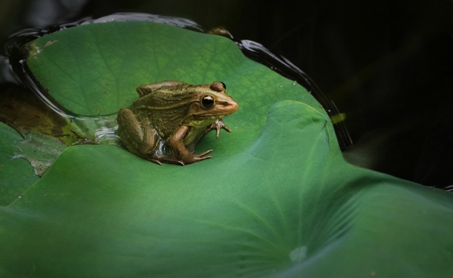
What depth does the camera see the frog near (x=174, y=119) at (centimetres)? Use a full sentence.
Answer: Measured from the camera, the frog near (x=174, y=119) is 18.9 cm away.
